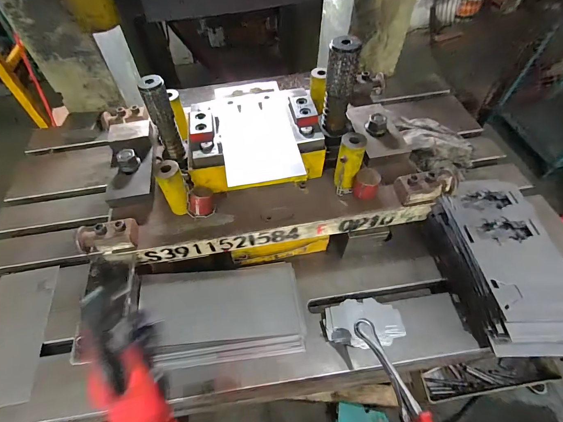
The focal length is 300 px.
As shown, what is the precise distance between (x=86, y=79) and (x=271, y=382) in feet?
2.988

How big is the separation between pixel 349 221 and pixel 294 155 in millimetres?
149

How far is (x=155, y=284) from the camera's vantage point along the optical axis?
0.499m

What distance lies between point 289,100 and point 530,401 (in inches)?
65.67

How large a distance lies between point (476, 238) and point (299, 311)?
33.6 centimetres

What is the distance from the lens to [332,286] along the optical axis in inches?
23.32

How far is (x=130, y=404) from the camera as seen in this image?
278mm

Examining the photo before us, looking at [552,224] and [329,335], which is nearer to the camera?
[329,335]

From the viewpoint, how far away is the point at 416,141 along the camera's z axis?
74.1cm

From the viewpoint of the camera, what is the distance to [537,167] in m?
2.349

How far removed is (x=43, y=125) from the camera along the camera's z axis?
1028 mm

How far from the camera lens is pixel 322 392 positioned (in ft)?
3.907

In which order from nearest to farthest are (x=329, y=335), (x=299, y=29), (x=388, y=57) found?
(x=329, y=335) < (x=388, y=57) < (x=299, y=29)

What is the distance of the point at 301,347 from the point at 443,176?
380mm

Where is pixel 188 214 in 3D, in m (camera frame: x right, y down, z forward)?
(-0.165, 0.006, 0.523)

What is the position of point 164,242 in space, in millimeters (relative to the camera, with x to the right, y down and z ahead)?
(-198, 53, 497)

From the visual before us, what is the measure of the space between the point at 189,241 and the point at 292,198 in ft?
0.647

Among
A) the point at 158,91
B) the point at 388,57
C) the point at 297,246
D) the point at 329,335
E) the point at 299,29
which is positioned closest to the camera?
the point at 158,91

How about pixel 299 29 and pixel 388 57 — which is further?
pixel 299 29

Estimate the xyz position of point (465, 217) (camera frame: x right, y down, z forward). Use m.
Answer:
(0.328, 0.014, 0.574)

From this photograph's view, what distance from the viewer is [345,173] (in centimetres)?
53.4

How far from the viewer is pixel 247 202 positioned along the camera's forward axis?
549 mm

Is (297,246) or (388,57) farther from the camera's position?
(388,57)
